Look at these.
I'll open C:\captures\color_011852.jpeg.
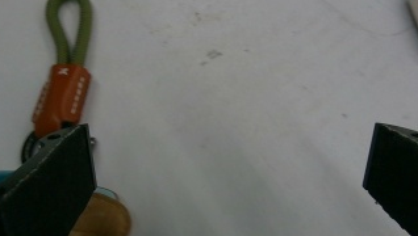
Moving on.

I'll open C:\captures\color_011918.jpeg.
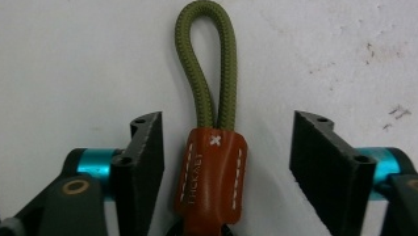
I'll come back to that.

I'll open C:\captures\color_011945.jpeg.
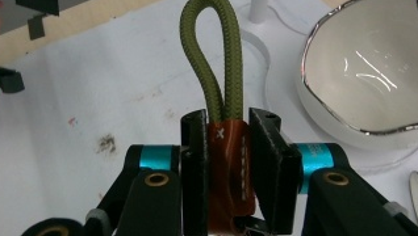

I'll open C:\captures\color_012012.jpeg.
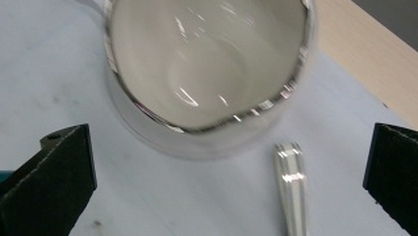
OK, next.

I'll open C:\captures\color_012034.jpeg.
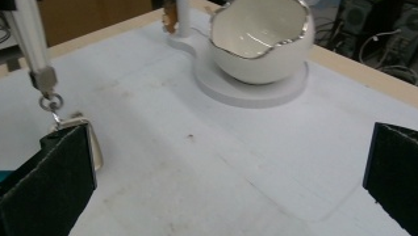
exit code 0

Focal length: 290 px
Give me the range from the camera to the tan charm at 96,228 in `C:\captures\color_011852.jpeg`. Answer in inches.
The picture puts the tan charm at 96,228 in `C:\captures\color_011852.jpeg` at a depth of 4.5 inches.
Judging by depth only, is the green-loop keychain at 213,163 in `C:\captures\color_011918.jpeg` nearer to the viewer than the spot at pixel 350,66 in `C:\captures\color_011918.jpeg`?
yes
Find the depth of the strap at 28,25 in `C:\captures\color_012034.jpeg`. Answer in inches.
In camera coordinates, the strap at 28,25 in `C:\captures\color_012034.jpeg` has a depth of 7.2 inches.
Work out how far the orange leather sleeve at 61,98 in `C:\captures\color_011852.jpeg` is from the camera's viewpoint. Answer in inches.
Along the camera's viewing axis, the orange leather sleeve at 61,98 in `C:\captures\color_011852.jpeg` is 5.2 inches out.
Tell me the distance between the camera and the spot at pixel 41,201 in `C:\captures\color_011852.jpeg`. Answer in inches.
The camera sees the spot at pixel 41,201 in `C:\captures\color_011852.jpeg` at a depth of 2.5 inches.
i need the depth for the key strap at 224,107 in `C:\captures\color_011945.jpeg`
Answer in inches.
Relative to the camera, the key strap at 224,107 in `C:\captures\color_011945.jpeg` sits at a depth of 3.9 inches.
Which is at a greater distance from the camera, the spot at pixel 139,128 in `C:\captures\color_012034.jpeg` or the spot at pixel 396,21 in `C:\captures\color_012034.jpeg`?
Of the pair the spot at pixel 139,128 in `C:\captures\color_012034.jpeg` and the spot at pixel 396,21 in `C:\captures\color_012034.jpeg`, the one farther out is the spot at pixel 396,21 in `C:\captures\color_012034.jpeg`.
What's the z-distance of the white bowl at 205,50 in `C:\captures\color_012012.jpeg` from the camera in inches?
The white bowl at 205,50 in `C:\captures\color_012012.jpeg` appears at a camera distance of 9.6 inches.
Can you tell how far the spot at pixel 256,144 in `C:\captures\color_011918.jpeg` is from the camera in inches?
Measured from the camera, the spot at pixel 256,144 in `C:\captures\color_011918.jpeg` is 4.7 inches away.
